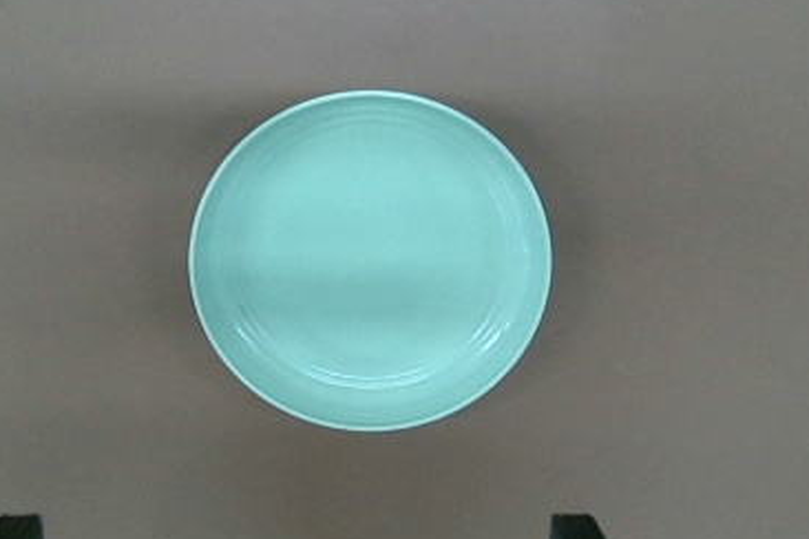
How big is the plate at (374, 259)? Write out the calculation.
True span ≈ 19.6 cm
Edge pixels: (191, 260), (549, 260)
Span in pixels = 549 - 191 = 358 px
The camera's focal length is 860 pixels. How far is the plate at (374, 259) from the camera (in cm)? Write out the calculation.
Depth = focal length · true span / span in pixels = 860 · 19.6 / 358 = 47.1 cm
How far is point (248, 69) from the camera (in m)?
0.464
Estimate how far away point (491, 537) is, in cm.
54.6
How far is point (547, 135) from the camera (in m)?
0.473
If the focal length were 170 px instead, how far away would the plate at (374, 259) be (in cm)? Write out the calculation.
Depth = focal length · true span / span in pixels = 170 · 19.6 / 358 = 9.3 cm
